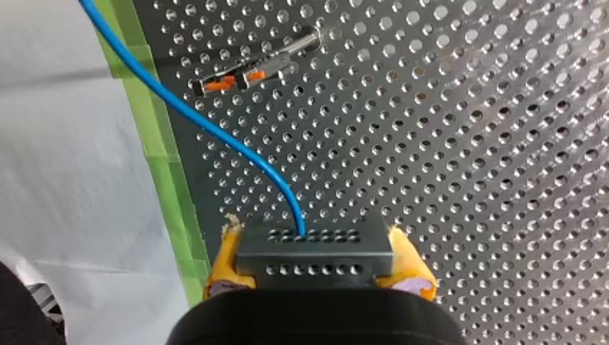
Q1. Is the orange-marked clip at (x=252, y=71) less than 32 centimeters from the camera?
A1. Yes.

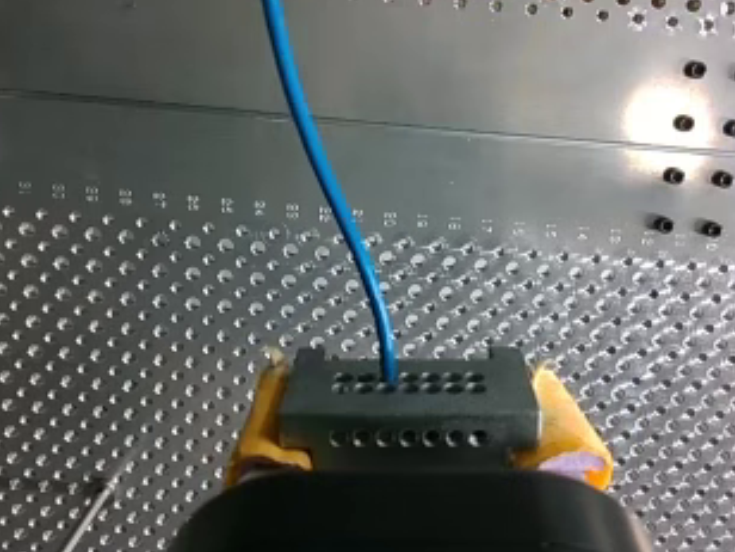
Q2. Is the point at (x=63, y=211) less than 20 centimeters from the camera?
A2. No.

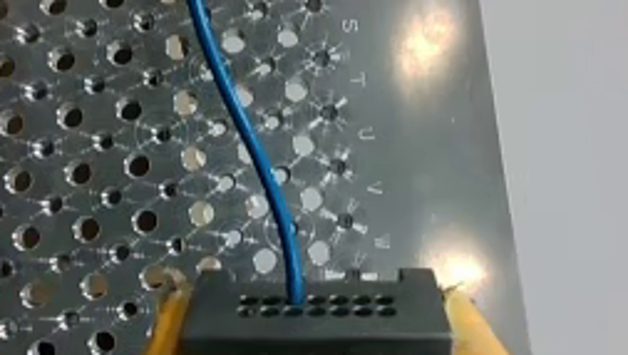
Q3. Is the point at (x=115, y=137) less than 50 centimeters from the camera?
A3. Yes.

